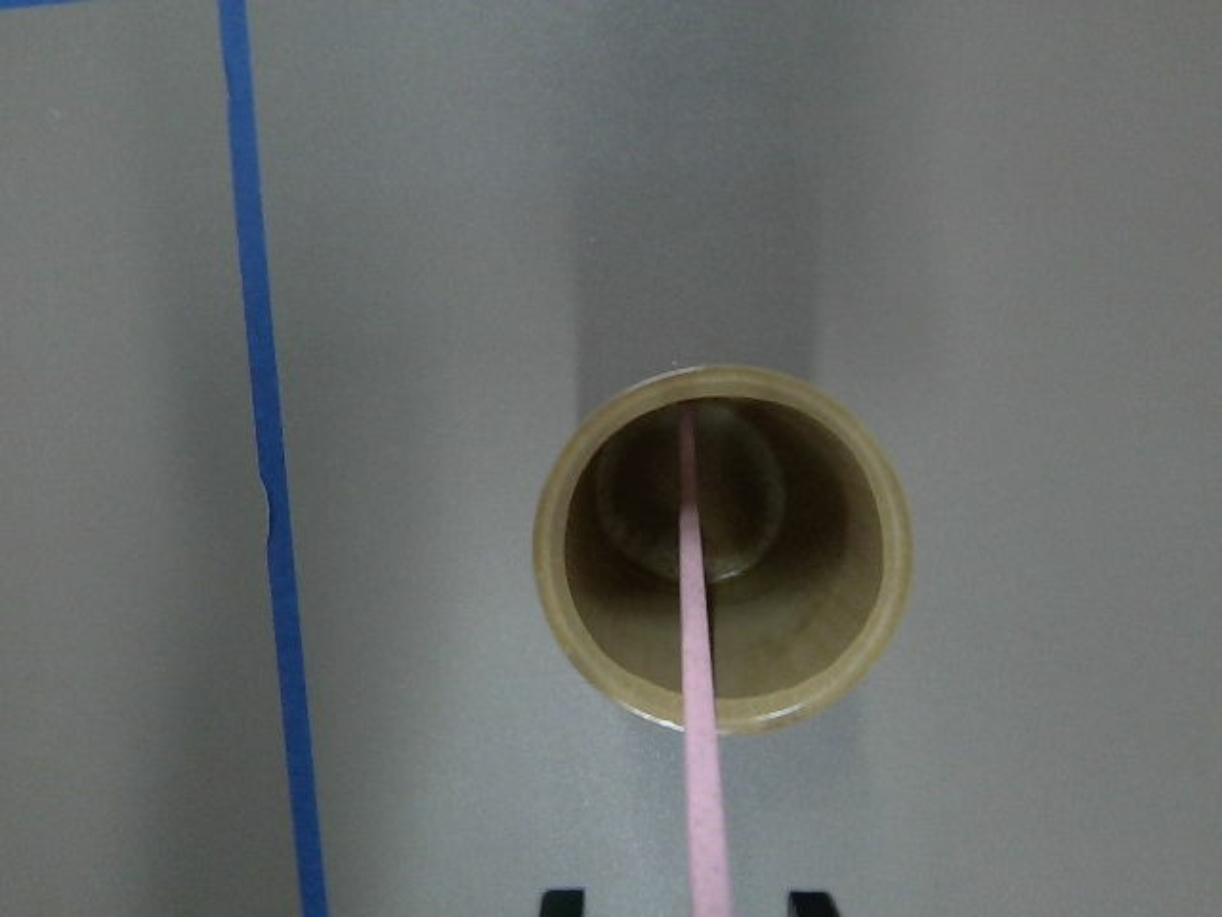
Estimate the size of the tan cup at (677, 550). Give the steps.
Actual span: about 8.3 cm
Opposite edges: (535, 550), (909, 550)
Apparent span = 909 - 535 = 374 px
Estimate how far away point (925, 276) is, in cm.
30.6
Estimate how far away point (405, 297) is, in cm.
31.5
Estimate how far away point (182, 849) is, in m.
0.333
